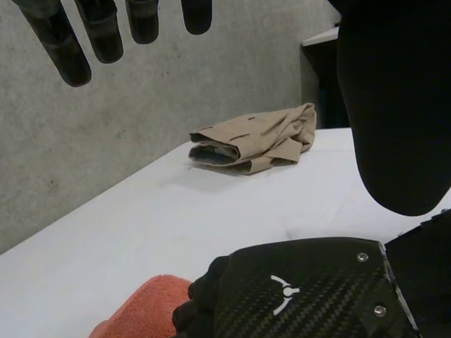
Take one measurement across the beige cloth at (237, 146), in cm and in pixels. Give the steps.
Actual size ≈ 27.4 cm
Edge pixels: (189, 156), (314, 131)
Size in pixels = √((314 - 189)² + (156 - 131)²) = 127 px
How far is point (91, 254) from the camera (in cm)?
51.3
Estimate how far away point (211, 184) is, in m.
0.643
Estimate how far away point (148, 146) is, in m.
0.904
